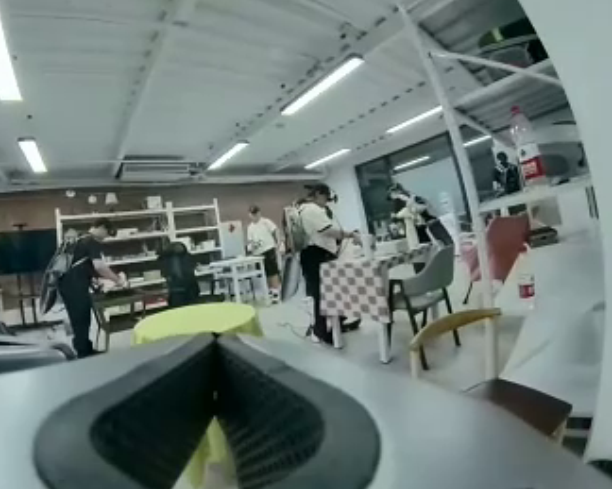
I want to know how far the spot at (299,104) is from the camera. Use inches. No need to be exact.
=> roughly 120 inches
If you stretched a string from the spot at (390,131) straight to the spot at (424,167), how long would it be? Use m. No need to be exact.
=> roughly 1.00 meters
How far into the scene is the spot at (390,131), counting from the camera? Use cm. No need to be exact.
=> roughly 488 centimeters
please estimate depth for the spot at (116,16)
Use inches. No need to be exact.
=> roughly 52 inches
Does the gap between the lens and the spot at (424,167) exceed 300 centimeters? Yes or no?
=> yes
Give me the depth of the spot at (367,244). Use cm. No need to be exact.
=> roughly 216 centimeters
